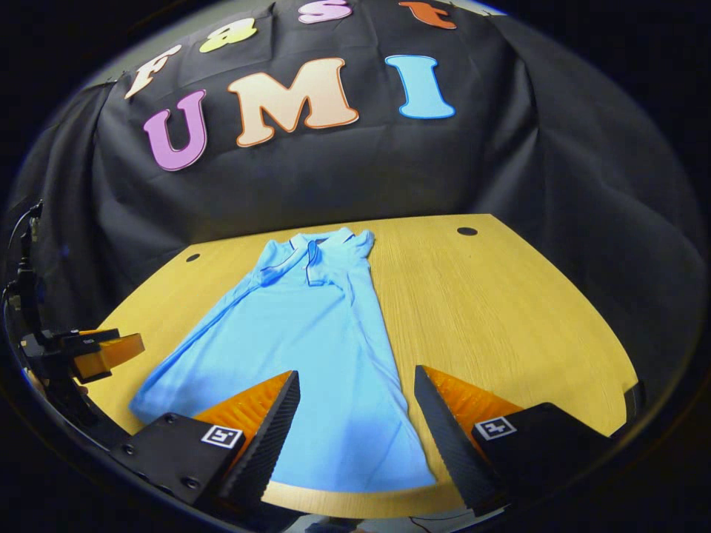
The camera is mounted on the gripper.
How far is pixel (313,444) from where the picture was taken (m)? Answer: ~0.174 m
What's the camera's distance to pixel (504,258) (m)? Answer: ~0.430 m
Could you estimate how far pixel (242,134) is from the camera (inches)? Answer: ~20.6 in
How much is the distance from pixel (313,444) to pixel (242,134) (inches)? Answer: ~30.8 in
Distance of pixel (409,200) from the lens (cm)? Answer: ~67.3 cm
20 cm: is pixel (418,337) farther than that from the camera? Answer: yes
